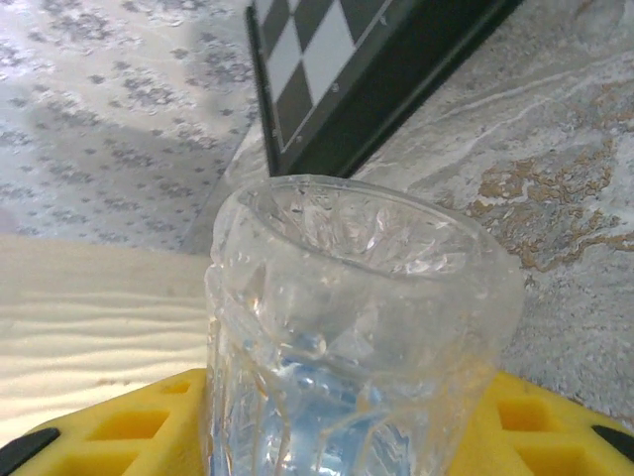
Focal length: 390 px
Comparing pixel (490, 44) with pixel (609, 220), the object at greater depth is pixel (490, 44).
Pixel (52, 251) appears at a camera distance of 279 mm.
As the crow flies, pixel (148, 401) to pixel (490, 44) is 183 mm.
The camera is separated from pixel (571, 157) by 135 mm.
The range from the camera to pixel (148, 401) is 73 mm.
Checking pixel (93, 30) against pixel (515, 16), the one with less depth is pixel (515, 16).
